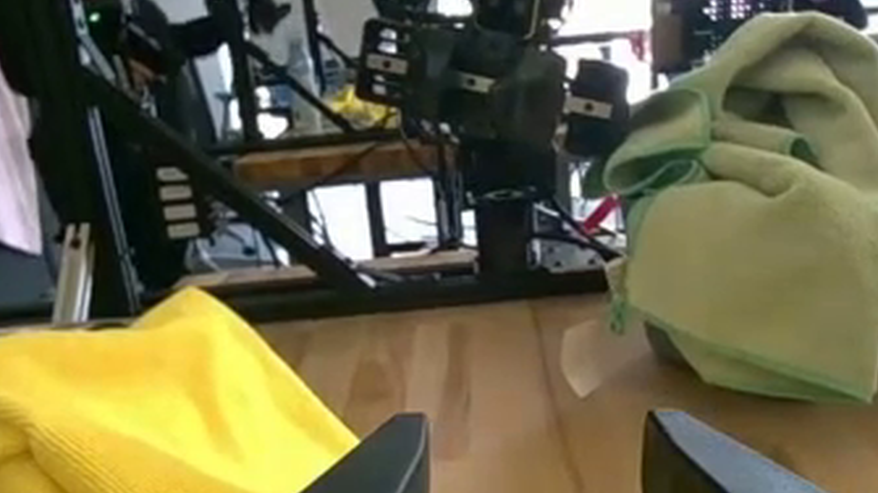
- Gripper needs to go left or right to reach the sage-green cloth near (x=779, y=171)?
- Right.
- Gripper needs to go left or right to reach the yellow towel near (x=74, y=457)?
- Left.
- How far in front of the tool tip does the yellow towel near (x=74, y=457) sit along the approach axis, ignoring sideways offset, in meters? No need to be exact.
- Roughly 0.14 meters.
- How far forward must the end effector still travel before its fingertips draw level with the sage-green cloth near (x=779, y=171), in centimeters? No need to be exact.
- Roughly 38 centimeters.
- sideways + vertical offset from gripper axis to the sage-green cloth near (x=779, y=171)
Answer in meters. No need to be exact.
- Right: 0.16 meters; down: 0.04 meters.
